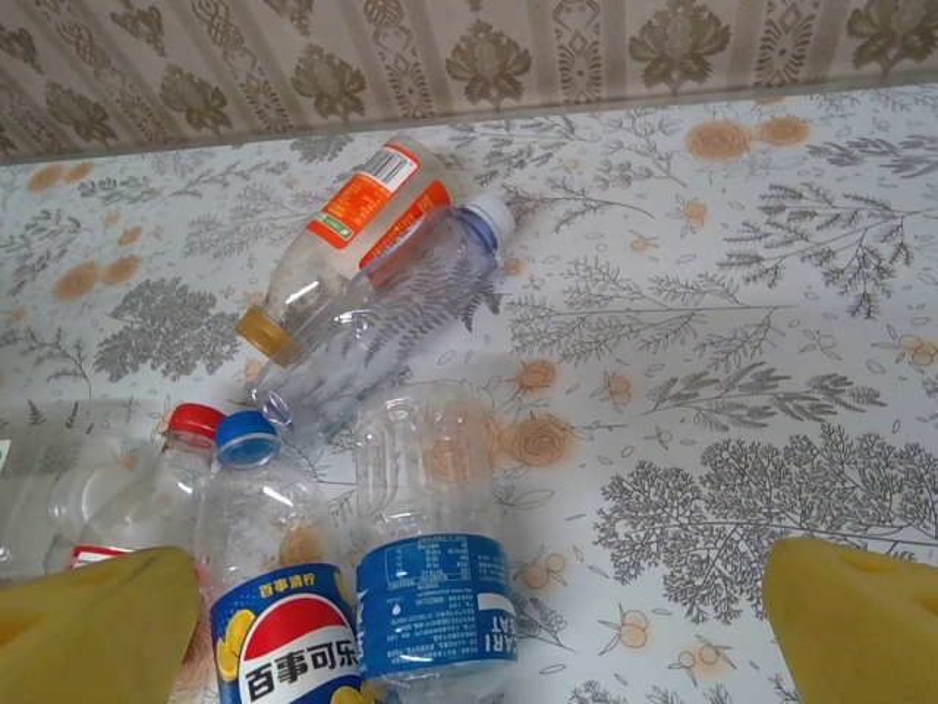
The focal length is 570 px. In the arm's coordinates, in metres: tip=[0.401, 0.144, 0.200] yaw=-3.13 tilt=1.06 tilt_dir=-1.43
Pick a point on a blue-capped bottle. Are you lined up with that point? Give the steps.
Blue-capped bottle: at (279, 597)
Spot straight below the gripper: (578, 673)
Error right in the picture ≈ -0.111 m
Error up in the picture ≈ 0.026 m
Picture right, in the arm's axes = (cos(yaw), sin(yaw)) = (cos(-3.13), sin(-3.13)) = (-1.000, -0.012)
Picture up, in the arm's axes = (-sin(yaw), cos(yaw)) = (0.012, -1.000)
Move = error right · picture right + error up · picture up = -0.111 · (-1.000, -0.012) + 0.026 · (0.012, -1.000) = (0.111, -0.025) m
Goal = tip + move = (0.401, 0.144) + (0.111, -0.025) = (0.512, 0.119) m
Distance to move = √(0.111² + (-0.025)²) = 0.114 m
Lined up (within 0.02 m)? 0.114 ≥ 0.02, so no
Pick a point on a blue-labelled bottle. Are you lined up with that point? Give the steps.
Blue-labelled bottle: at (437, 637)
Spot straight below the gripper: (578, 673)
Error right in the picture ≈ -0.044 m
Error up in the picture ≈ 0.009 m
Picture right, in the arm's axes = (cos(yaw), sin(yaw)) = (cos(-3.13), sin(-3.13)) = (-1.000, -0.012)
Picture up, in the arm's axes = (-sin(yaw), cos(yaw)) = (0.012, -1.000)
Move = error right · picture right + error up · picture up = -0.044 · (-1.000, -0.012) + 0.009 · (0.012, -1.000) = (0.044, -0.008) m
Goal = tip + move = (0.401, 0.144) + (0.044, -0.008) = (0.445, 0.136) m
Distance to move = √(0.044² + (-0.008)²) = 0.045 m
Lined up (within 0.02 m)? 0.045 ≥ 0.02, so no
